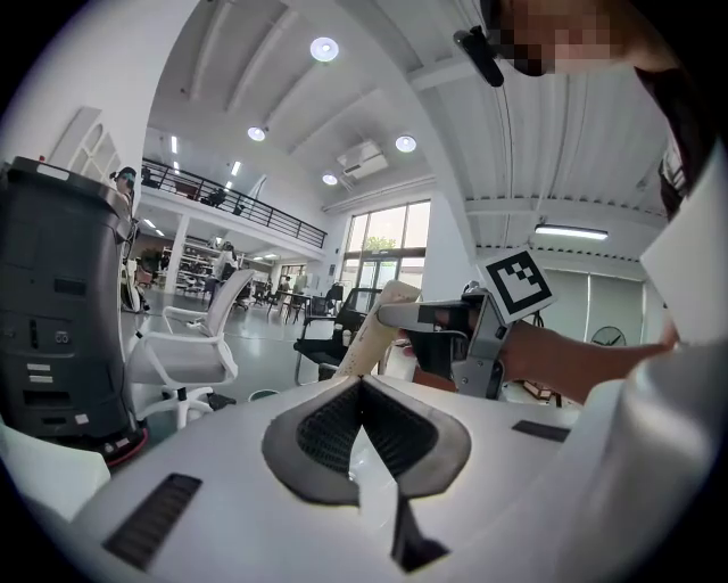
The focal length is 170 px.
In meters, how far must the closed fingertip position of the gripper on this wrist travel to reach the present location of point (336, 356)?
1.157

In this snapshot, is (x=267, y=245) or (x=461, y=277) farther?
(x=267, y=245)

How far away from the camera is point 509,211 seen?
5.758ft

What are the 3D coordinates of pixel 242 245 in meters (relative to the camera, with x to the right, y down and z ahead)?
(-4.302, -1.690, 5.453)

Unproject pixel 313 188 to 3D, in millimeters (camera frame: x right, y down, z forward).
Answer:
(-1869, -4063, 6051)

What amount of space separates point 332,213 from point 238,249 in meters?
4.054

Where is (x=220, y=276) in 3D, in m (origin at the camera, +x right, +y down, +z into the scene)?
(-2.821, -0.312, 2.882)

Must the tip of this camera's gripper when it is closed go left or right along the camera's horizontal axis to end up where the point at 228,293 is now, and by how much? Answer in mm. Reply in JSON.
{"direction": "left", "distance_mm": 661}

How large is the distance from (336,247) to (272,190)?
3081 millimetres

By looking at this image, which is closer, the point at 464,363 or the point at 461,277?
the point at 464,363

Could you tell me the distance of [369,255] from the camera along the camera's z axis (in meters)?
5.650

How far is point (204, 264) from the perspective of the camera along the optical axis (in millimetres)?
3845

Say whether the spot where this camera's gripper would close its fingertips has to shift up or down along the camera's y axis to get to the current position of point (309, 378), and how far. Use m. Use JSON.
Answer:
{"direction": "down", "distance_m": 0.797}

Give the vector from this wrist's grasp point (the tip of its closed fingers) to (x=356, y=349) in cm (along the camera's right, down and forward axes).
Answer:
(-1.4, 2.1, 10.7)

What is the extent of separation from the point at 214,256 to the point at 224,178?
2.788 metres

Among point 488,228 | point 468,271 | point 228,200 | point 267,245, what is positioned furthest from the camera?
point 267,245

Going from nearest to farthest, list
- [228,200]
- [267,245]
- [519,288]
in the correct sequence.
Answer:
[519,288] < [228,200] < [267,245]

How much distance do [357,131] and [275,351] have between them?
5.437m

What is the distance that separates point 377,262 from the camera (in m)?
5.419

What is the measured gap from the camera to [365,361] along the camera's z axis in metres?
0.214

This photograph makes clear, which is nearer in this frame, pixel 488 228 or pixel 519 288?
pixel 519 288

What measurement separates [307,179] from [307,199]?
80.5 cm

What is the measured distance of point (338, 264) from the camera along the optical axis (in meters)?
6.137

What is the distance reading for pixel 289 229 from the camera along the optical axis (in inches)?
226.47

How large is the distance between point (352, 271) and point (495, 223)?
4.462 meters

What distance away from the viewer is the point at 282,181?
17.085ft

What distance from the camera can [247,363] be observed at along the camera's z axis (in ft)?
4.940
